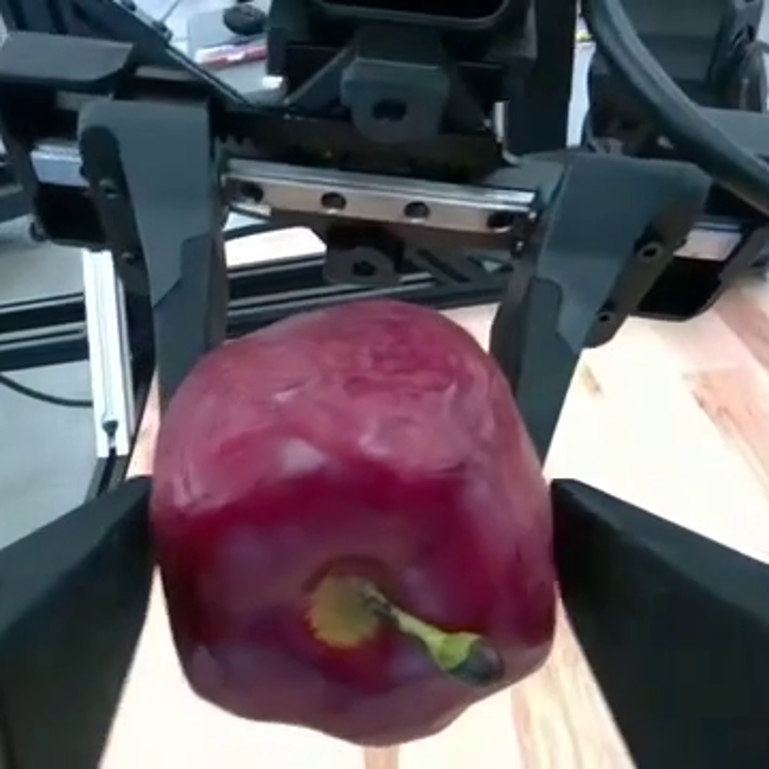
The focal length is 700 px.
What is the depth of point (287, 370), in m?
0.096
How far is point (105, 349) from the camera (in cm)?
43.8
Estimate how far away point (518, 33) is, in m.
0.153
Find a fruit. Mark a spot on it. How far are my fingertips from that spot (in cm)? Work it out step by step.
Where the fingertips would meet: pixel (356, 507), depth ≈ 10.9 cm
Fruit: pixel (349, 545), depth ≈ 8.4 cm
Forward = object depth - fingertip depth = 8.4 - 10.9 = -2.5 cm
Right of the fingertips ≈ -0.3 cm
Down from the fingertips ≈ 0.1 cm
Distance = √(forward² + right² + down²) = √((-2.5)² + (-0.3)² + 0.1²) = 2.5 cm
